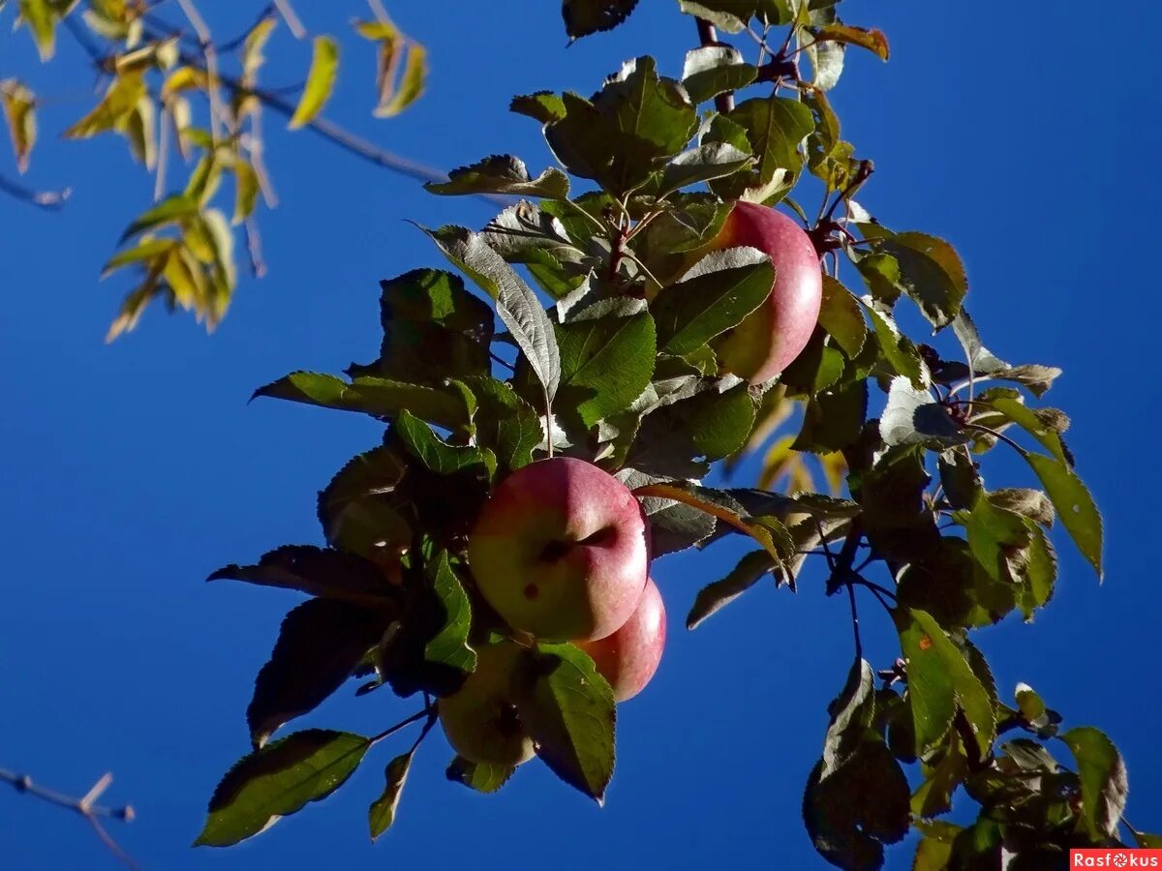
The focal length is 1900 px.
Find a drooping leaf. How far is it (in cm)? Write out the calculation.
Pixel: (313, 575)
Edges: (213, 573), (384, 582)
Apparent size = √((384 - 213)² + (582 - 573)²) = 171 px
Physical size ≈ 6.4 cm
Distance from the camera = focal length · physical size / apparent size = 1900 · 6.4 / 171 = 71.1 cm
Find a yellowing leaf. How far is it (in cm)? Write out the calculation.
Pixel: (318, 81)
Edges: (296, 129), (331, 39)
Apparent size = √((331 - 296)² + (129 - 39)²) = 97 px
Physical size ≈ 6.5 cm
Distance from the camera = focal length · physical size / apparent size = 1900 · 6.5 / 97 = 127.3 cm
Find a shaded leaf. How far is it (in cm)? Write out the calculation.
Pixel: (280, 783)
Edges: (194, 843), (361, 736)
Apparent size = √((361 - 194)² + (843 - 736)²) = 198 px
Physical size ≈ 7.8 cm
Distance from the camera = focal length · physical size / apparent size = 1900 · 7.8 / 198 = 74.8 cm
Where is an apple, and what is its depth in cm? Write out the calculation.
Pixel: (562, 552)
Edges: (524, 465), (598, 638)
Apparent size = √((598 - 524)² + (638 - 465)²) = 188 px
Physical size ≈ 6.9 cm
Distance from the camera = focal length · physical size / apparent size = 1900 · 6.9 / 188 = 69.7 cm
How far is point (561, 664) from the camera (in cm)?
72.4
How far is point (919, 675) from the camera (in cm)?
87.5
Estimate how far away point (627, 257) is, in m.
0.803
